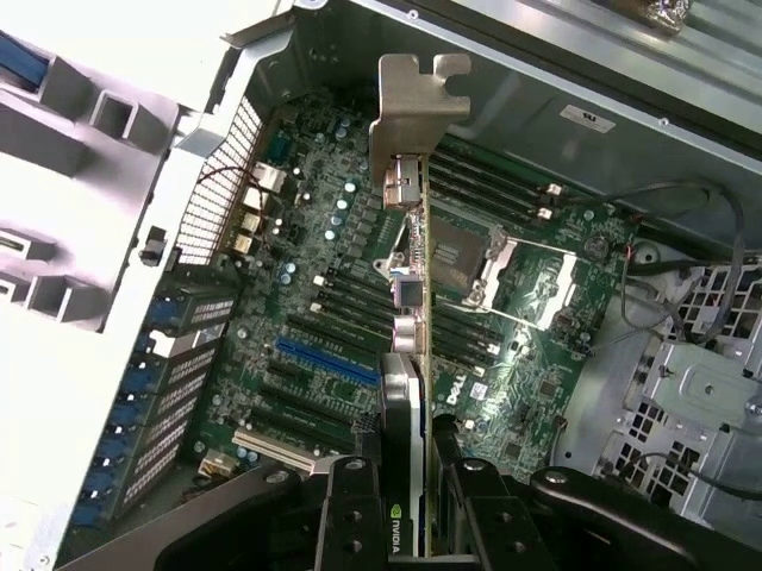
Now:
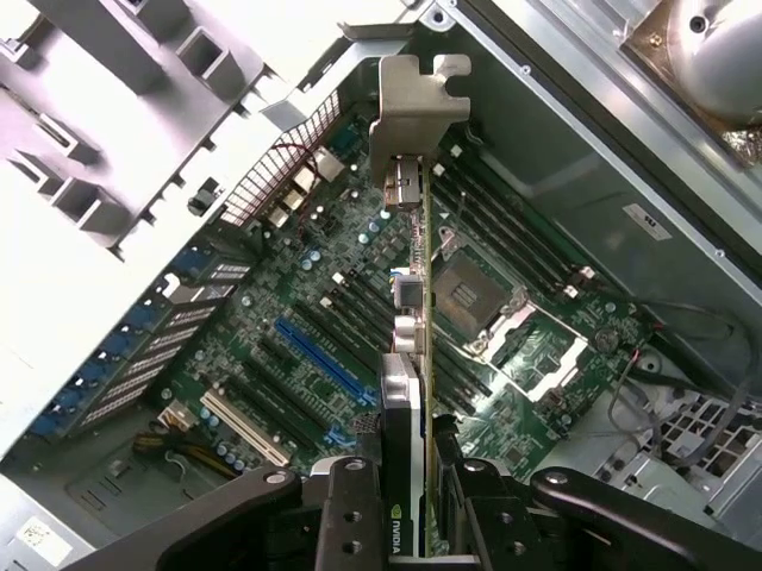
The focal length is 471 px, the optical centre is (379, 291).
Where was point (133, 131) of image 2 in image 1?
[79, 212]
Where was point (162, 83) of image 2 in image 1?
[89, 158]
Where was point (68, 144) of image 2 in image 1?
[22, 247]
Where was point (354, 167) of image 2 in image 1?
[296, 170]
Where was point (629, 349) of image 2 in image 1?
[621, 248]
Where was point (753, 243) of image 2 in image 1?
[705, 105]
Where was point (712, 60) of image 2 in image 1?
out of view
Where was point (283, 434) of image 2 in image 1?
[323, 446]
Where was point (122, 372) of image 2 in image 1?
[143, 440]
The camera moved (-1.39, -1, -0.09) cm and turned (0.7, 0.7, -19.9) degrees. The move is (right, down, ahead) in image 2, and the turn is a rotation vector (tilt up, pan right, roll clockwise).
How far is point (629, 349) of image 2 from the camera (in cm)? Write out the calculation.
Match in image 1: (621, 248)
Lens distortion: small
Corrected for the turn = (621, 248) rotated by (-0.7, -0.7, 19.9) degrees = (613, 337)
Parallax in x = 613 − 629 = -16 px
Pixels from centre = 613 − 379 = 234 px
Depth = (focal length × move right − pixels from centre × move ahead) / parallax = (471 × (-1.39) − 234 × (-0.09)) / (-16) = (-654.69 − (-21.06)) / (-16) = -633.63 / (-16) = 39.6 cm
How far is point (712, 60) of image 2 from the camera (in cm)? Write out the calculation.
Match in image 1: out of view, so can't triangulate
Estimated depth ≈ 38.3 cm
